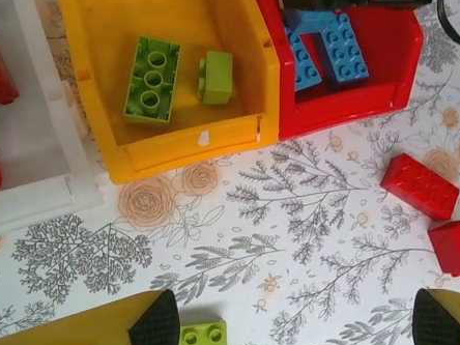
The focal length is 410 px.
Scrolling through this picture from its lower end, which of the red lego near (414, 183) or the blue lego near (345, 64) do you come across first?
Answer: The red lego.
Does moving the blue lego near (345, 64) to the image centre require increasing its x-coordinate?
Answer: No.
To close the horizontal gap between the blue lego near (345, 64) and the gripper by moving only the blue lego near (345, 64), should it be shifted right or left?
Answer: Left.
